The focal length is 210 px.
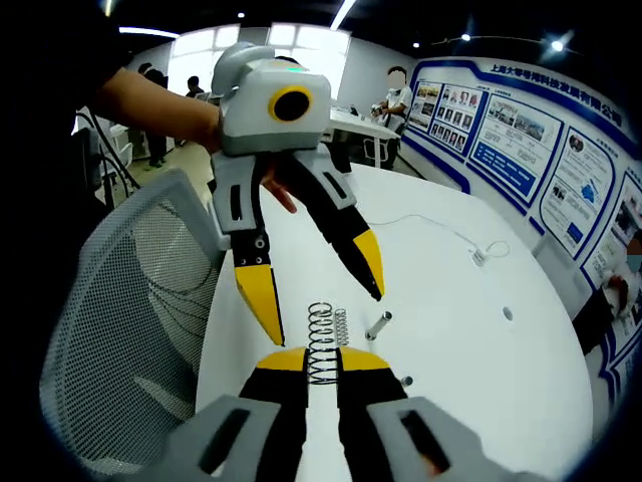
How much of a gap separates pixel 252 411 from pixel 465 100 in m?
3.583

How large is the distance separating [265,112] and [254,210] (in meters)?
0.062

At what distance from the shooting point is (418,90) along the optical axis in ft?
10.185

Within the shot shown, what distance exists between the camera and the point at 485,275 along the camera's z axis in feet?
1.410

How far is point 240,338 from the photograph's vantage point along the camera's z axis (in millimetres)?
236

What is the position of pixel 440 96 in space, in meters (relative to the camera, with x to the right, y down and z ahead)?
(1.989, -2.599, 2.516)

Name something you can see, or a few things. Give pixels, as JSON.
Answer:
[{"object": "chair", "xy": [131, 302]}]

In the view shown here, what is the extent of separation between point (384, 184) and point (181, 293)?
2.218 ft

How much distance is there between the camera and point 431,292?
0.357 metres

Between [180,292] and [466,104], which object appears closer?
[180,292]

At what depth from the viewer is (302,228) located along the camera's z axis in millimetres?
425

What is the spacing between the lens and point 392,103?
86.68 inches

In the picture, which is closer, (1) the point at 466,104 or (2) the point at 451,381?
(2) the point at 451,381

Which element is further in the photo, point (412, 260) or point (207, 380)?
point (412, 260)

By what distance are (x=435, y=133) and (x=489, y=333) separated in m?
3.691

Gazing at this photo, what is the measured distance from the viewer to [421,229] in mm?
517

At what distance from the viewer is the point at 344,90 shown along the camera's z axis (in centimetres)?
353.4

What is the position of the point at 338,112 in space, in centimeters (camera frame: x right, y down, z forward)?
(19.5, -191.8, 255.1)
